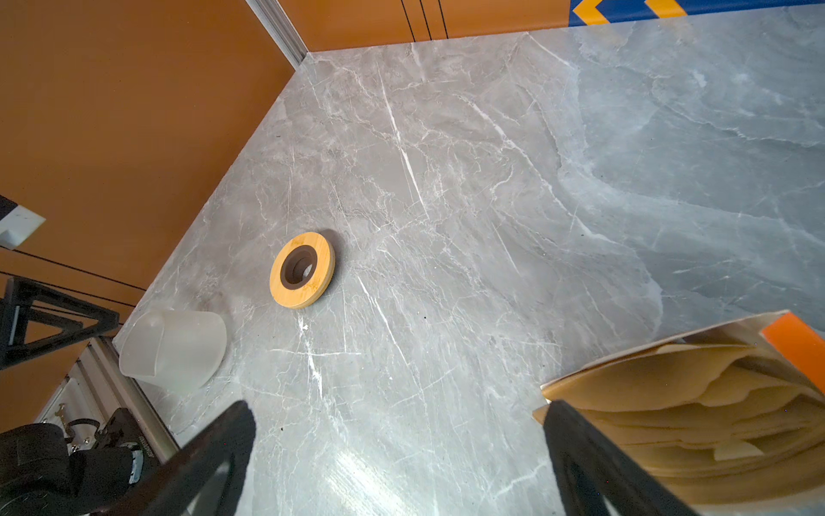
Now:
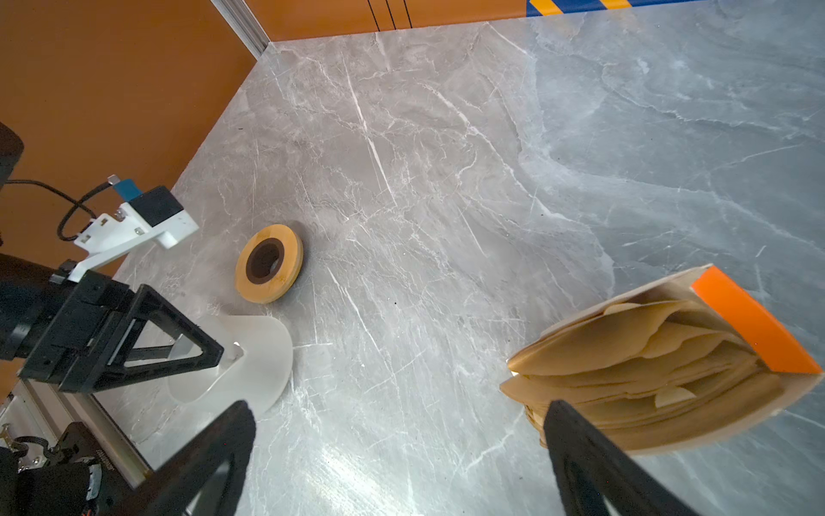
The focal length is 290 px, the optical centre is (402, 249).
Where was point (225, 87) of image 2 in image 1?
[265, 95]
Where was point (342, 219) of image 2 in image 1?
[373, 230]
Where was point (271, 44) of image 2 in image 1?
[309, 54]
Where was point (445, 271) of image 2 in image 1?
[477, 288]
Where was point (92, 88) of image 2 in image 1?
[148, 98]
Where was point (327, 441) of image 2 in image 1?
[353, 451]
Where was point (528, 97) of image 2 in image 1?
[569, 111]
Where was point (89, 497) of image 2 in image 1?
[132, 481]
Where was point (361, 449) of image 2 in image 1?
[386, 463]
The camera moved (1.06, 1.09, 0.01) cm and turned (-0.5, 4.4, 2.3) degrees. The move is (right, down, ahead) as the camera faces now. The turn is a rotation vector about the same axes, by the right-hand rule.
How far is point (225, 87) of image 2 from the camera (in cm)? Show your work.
In image 1: (265, 95)
Lens distortion: small, but non-square pixels can throw off triangulation
Depth by eye ~ 66.1 cm
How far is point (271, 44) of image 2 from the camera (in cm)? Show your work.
In image 1: (309, 54)
Lens distortion: small, but non-square pixels can throw off triangulation
Depth by eye ~ 67.4 cm
